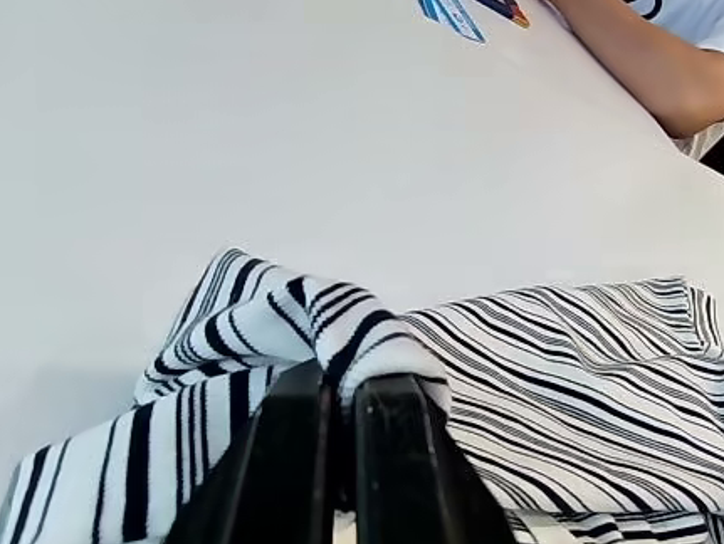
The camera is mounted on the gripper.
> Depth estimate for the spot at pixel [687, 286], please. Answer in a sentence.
In this image, the depth of the spot at pixel [687, 286] is roughly 43.4 centimetres.
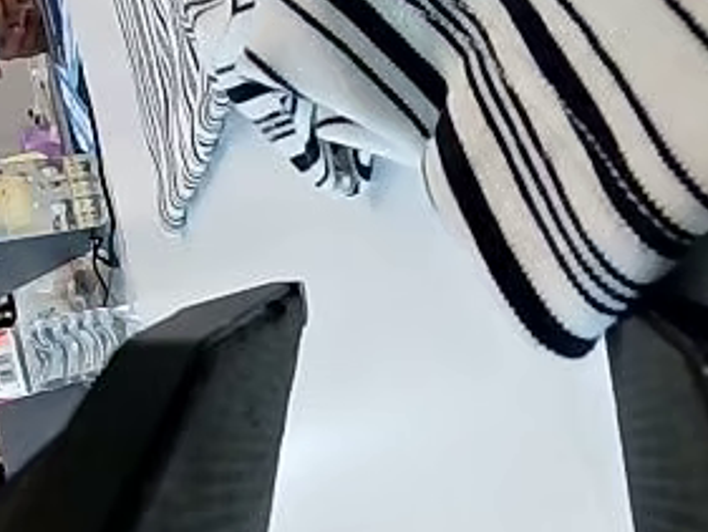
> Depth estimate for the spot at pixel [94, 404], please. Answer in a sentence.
In this image, the depth of the spot at pixel [94, 404] is roughly 7.0 centimetres.
